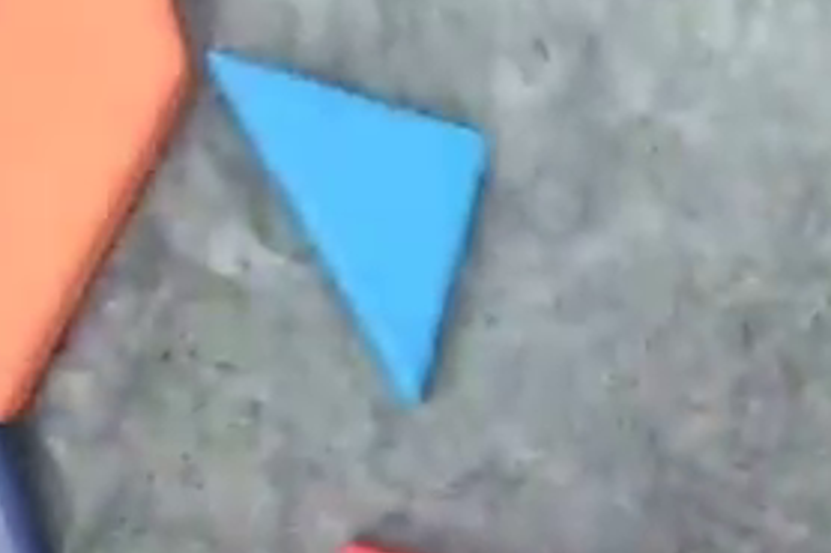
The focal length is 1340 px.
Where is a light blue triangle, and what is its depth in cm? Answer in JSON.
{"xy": [381, 180], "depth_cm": 16.2}
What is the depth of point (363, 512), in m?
0.172
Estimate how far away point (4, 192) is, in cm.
15.8
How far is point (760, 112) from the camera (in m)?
0.174
